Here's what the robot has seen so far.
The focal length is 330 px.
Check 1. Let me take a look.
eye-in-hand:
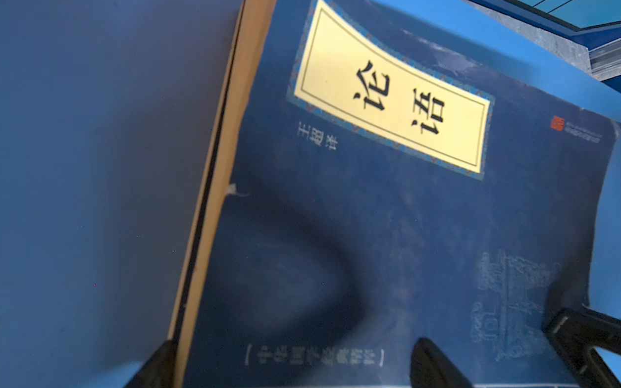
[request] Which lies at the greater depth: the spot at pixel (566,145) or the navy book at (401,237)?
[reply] The spot at pixel (566,145)
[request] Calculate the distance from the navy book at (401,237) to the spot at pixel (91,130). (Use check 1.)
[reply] About 11.3 centimeters
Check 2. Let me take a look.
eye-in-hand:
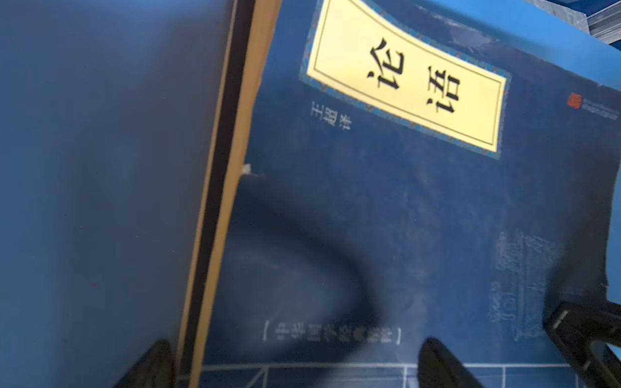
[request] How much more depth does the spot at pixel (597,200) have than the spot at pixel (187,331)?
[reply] About 6.0 centimeters
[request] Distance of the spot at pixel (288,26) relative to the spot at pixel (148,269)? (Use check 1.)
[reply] About 8.5 centimeters
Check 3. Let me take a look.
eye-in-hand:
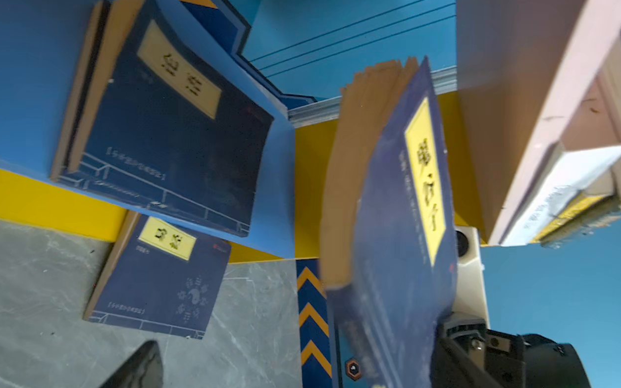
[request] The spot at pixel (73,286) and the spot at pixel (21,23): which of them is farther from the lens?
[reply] The spot at pixel (73,286)
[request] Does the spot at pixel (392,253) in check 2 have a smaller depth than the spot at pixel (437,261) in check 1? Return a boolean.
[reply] True
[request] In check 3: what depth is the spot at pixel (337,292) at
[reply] About 8.6 centimeters
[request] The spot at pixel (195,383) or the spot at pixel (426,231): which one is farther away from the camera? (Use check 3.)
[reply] The spot at pixel (195,383)
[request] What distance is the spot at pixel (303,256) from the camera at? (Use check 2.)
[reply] About 9.7 centimeters
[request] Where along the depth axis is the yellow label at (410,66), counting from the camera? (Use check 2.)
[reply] About 11.8 centimeters
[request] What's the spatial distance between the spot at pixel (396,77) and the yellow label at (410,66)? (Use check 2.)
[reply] About 0.9 centimeters
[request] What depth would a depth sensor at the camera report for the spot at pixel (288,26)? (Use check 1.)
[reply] About 9.9 centimeters
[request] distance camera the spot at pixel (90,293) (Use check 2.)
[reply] About 9.5 centimeters
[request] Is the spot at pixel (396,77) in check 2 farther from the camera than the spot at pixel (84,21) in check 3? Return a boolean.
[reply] False
